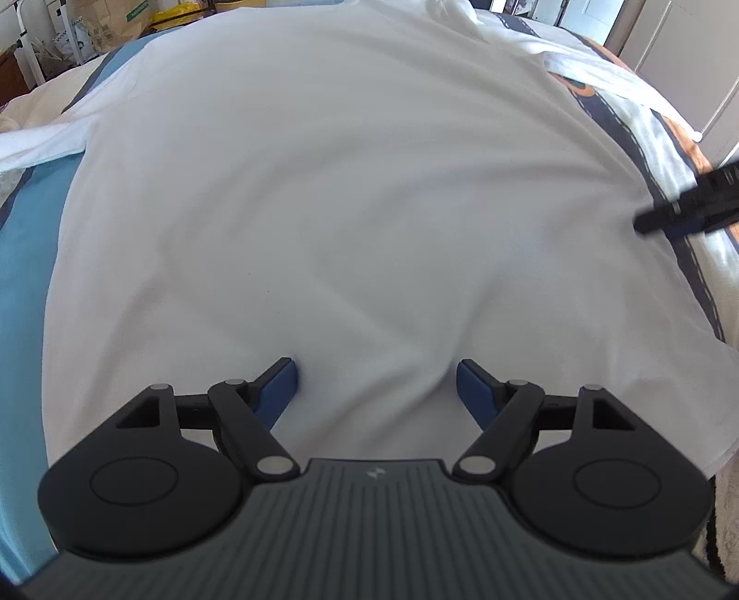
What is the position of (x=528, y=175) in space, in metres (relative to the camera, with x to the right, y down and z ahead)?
(0.109, -0.077, 0.217)

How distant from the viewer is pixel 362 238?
188 mm

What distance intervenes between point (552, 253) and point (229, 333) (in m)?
0.188

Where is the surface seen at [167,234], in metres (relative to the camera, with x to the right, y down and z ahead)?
(-0.135, -0.033, 0.193)

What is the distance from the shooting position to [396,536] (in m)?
0.044

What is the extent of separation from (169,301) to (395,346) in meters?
0.129

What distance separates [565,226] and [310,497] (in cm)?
21.4

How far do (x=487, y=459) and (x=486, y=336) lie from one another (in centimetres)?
10.9

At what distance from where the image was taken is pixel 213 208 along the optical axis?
0.663ft

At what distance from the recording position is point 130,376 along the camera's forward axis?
14.7 cm

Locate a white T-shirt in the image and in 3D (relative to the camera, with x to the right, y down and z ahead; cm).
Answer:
(333, 194), at (-2.5, -5.4, 20.2)

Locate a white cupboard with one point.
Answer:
(693, 56)

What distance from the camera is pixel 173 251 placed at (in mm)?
188

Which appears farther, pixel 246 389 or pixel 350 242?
pixel 350 242

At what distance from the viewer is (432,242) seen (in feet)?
0.619

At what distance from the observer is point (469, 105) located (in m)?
0.256

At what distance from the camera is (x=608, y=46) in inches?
48.37

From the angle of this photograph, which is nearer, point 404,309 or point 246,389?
point 246,389

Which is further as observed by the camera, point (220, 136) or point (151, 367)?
point (220, 136)
